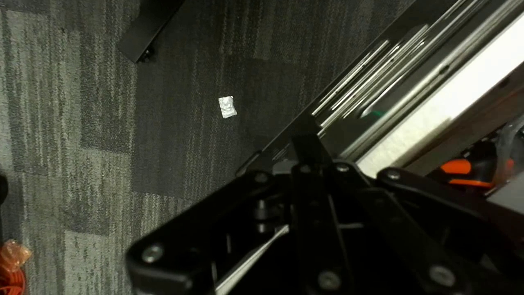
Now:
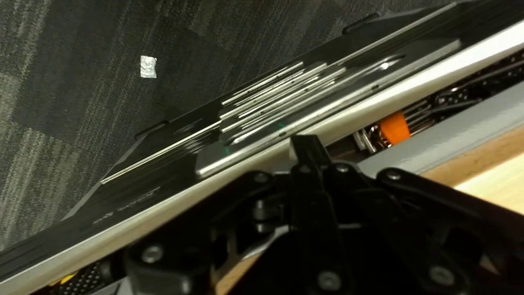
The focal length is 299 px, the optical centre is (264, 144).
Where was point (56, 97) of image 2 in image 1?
[160, 159]
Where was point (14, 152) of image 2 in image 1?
[140, 218]
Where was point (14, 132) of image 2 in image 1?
[136, 200]
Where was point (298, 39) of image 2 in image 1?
[365, 24]
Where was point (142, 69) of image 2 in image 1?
[222, 110]
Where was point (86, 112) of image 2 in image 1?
[186, 165]
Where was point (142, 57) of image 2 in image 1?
[220, 99]
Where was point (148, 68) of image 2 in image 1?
[228, 107]
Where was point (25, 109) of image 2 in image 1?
[139, 177]
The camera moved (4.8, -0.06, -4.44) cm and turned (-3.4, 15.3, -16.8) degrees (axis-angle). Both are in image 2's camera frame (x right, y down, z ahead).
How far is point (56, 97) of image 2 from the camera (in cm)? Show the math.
Match in image 1: (160, 159)
Lens distortion: small
With the camera's turn undone = (160, 159) rotated by (3.4, -15.3, 16.8) degrees = (62, 94)
Disparity in x = 62 − 56 = 6 px, too small to triangulate
Depth by eye ≈ 95.5 cm
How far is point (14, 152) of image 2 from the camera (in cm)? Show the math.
Match in image 1: (140, 218)
Lens distortion: small
With the camera's turn undone = (140, 218) rotated by (3.4, -15.3, 16.8) degrees = (17, 153)
Disparity in x = 17 − 14 = 3 px, too small to triangulate
Depth by eye ≈ 99.5 cm
